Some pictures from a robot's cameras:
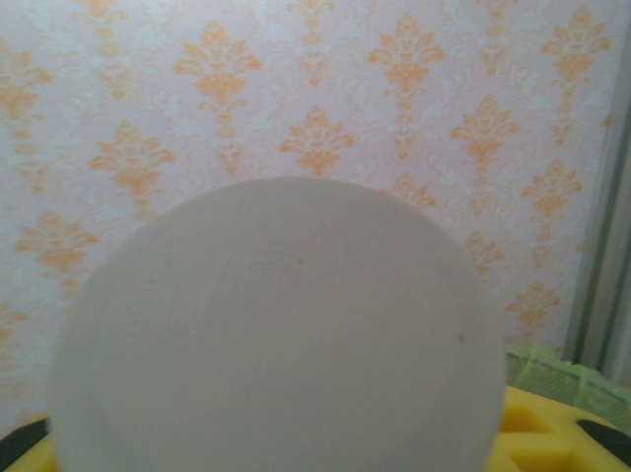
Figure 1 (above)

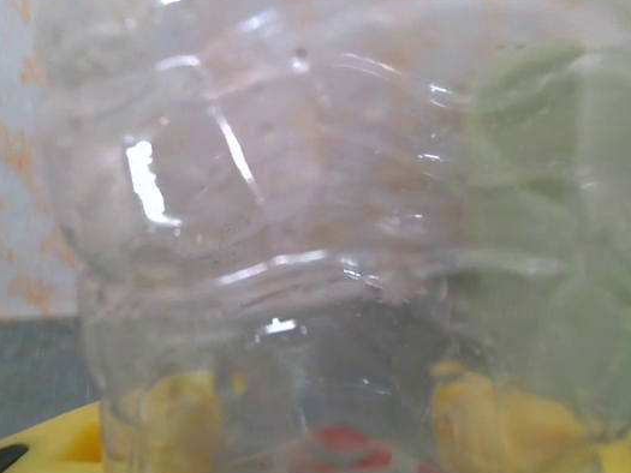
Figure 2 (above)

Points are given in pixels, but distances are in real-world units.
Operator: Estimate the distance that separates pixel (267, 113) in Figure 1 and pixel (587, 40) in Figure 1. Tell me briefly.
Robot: Just about 10.4 inches.
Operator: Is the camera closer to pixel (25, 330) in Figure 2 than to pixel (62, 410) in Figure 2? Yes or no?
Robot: no
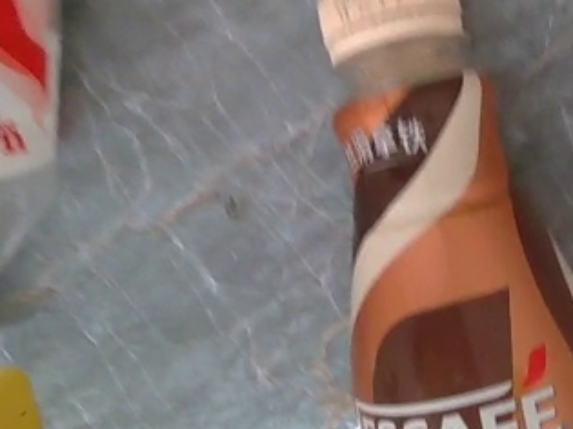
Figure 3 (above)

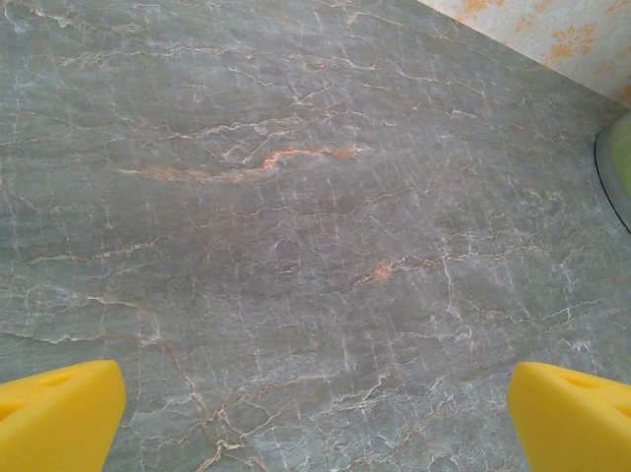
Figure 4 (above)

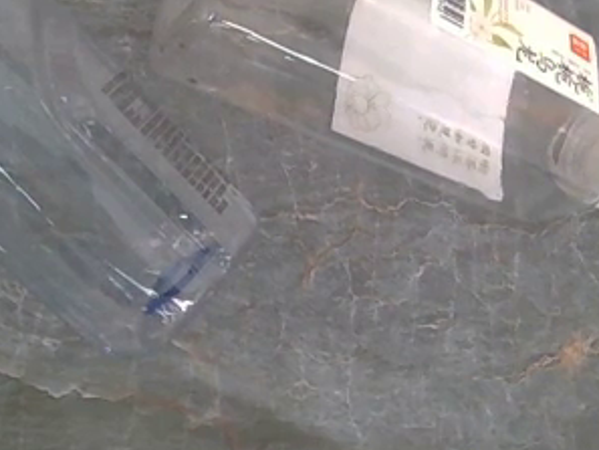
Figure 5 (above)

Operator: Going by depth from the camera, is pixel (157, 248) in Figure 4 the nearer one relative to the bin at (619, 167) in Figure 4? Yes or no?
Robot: yes
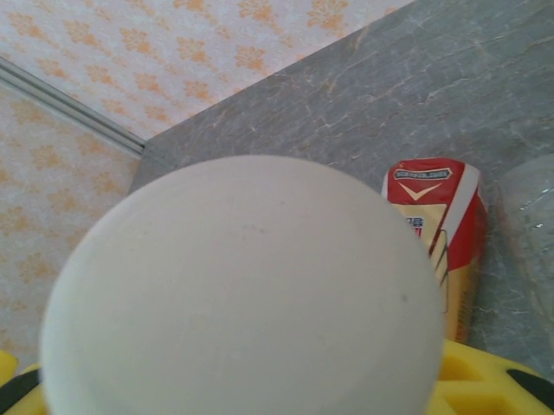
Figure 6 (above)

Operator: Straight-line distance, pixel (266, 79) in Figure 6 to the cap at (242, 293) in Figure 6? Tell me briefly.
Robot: ~21.2 inches
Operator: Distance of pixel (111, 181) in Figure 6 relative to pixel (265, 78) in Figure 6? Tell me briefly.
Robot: Around 18.2 inches.
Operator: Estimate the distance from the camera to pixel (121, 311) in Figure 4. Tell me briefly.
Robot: Around 8.1 inches.
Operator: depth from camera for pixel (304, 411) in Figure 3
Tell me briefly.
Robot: Close to 8.3 inches.
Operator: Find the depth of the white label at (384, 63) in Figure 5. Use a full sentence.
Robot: The camera is 9.5 inches from the white label at (384, 63) in Figure 5.
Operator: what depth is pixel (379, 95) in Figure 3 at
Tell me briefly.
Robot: The depth is 5.8 inches.
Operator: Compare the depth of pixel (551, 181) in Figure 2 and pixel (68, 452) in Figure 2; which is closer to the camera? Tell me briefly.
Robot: Pixel (68, 452) in Figure 2 is nearer.
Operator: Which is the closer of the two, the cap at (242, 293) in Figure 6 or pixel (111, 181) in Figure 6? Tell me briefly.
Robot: I'd say the cap at (242, 293) in Figure 6.
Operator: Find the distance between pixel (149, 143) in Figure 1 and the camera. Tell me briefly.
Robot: It's 11.3 inches away.
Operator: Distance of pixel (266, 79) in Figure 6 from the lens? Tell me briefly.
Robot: It's 21.5 inches away.
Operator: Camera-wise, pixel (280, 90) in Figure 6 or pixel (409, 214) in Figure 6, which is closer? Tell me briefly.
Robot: Looks like pixel (409, 214) in Figure 6.
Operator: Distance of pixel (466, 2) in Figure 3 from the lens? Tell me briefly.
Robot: I'd say 6.6 inches.
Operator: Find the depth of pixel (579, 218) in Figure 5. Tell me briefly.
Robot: Looks like 13.1 inches.
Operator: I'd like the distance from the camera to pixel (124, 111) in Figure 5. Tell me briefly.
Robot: Approximately 7.3 inches.
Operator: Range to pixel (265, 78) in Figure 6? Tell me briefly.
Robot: I'd say 21.7 inches.
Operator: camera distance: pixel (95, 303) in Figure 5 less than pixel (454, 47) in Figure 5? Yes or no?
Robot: yes
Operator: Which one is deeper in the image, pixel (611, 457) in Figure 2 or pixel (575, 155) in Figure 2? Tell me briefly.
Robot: Pixel (575, 155) in Figure 2, it's more distant.
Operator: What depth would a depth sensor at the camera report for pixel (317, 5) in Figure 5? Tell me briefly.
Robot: Estimated at 8.9 inches.
